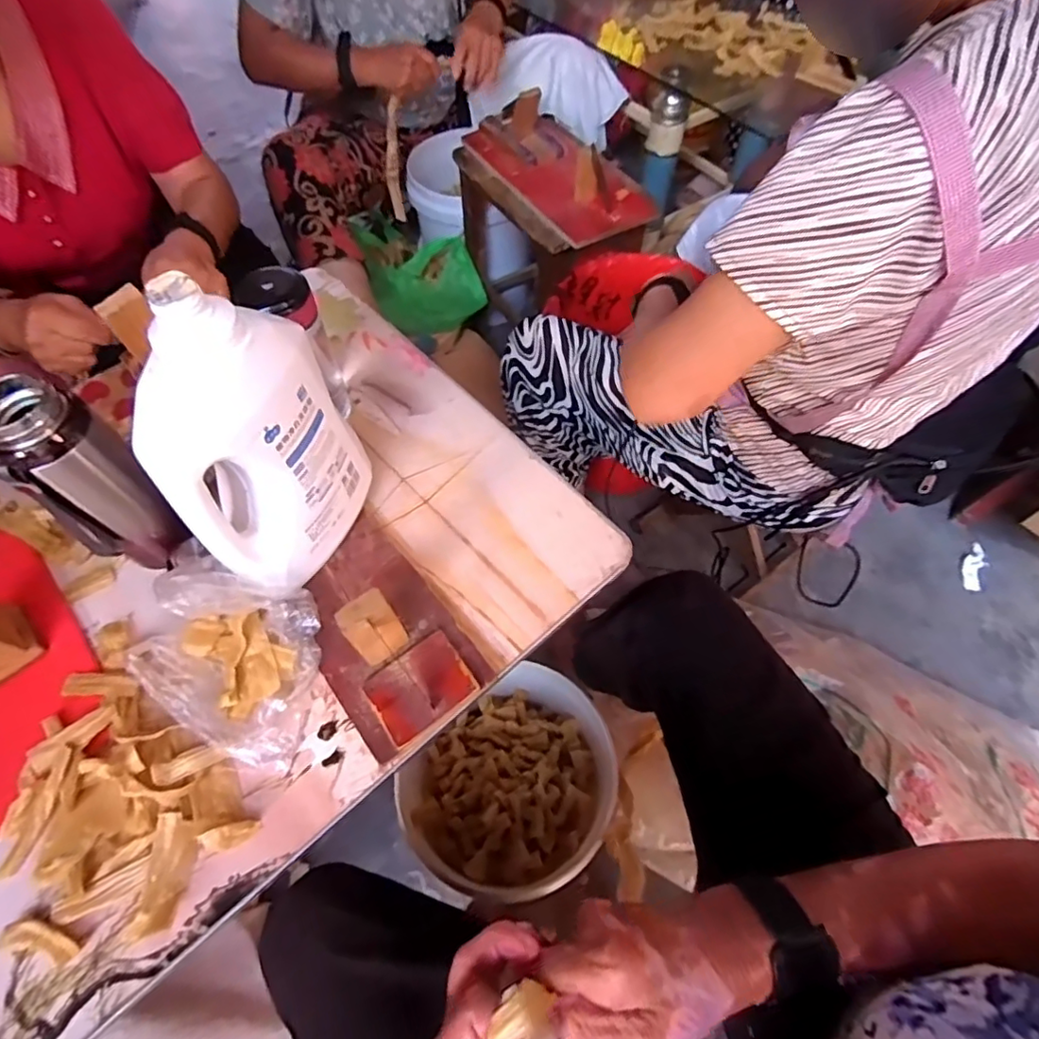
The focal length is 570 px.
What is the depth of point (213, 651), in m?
0.424
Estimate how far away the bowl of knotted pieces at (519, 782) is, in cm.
75.8
